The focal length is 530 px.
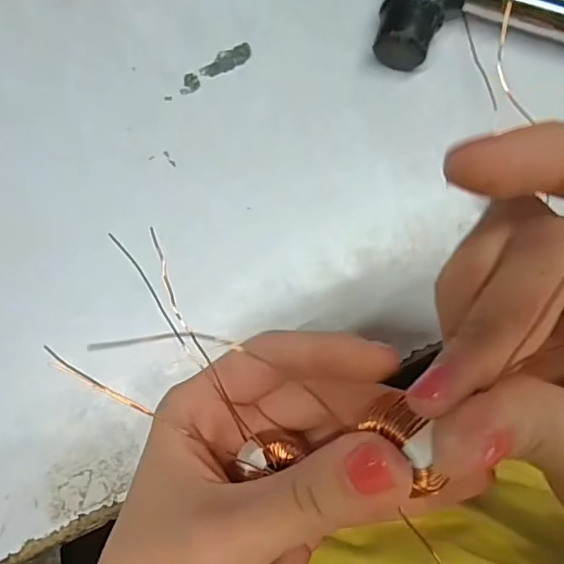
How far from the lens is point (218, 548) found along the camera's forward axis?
0.129 metres

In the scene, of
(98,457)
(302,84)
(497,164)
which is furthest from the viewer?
(302,84)

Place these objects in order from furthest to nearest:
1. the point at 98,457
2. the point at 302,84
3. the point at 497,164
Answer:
the point at 302,84 > the point at 98,457 > the point at 497,164

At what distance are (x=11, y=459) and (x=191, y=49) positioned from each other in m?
0.192

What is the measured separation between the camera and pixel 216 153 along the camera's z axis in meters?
0.230

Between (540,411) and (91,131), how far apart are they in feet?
0.668

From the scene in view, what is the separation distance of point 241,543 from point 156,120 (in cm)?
17.5

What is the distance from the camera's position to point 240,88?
23.5 centimetres

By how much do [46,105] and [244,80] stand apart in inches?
3.42

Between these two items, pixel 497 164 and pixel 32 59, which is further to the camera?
pixel 32 59

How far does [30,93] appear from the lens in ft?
0.763

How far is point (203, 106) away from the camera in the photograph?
0.233 meters

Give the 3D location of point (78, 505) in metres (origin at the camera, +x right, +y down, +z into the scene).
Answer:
(-0.086, 0.094, 0.211)

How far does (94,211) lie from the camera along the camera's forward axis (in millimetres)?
227

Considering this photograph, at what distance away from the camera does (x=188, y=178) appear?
0.752ft

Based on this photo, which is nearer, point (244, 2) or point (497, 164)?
point (497, 164)

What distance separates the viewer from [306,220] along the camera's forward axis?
22.6 centimetres

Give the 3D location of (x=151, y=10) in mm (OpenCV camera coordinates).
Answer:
(-57, -115, 236)

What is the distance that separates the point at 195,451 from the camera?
0.158 metres

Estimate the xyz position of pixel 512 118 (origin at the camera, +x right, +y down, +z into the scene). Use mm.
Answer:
(89, -62, 218)

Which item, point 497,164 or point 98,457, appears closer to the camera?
point 497,164

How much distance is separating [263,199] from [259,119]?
3.5 centimetres
